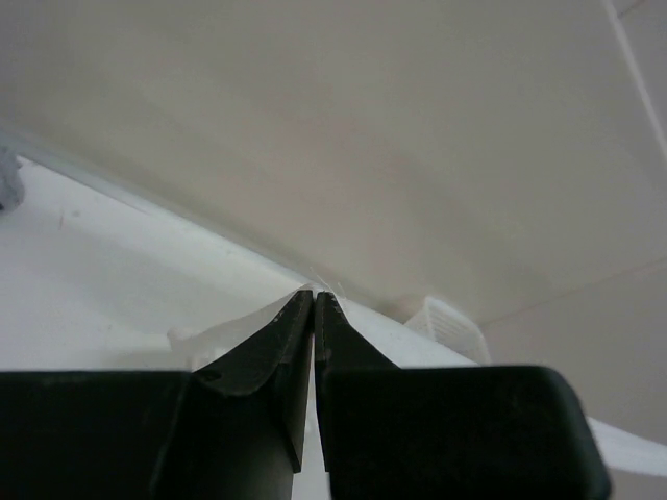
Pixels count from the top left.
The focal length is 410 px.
What's the distance to pixel (50, 128) from the camera position? Answer in cm.

around 47.0cm

Estimate, in the real 3D scene, the distance from pixel (647, 45) to pixel (134, 121). Answer in cm.

around 56.2cm

depth check: pixel (94, 311) beyond pixel (400, 267)?

no

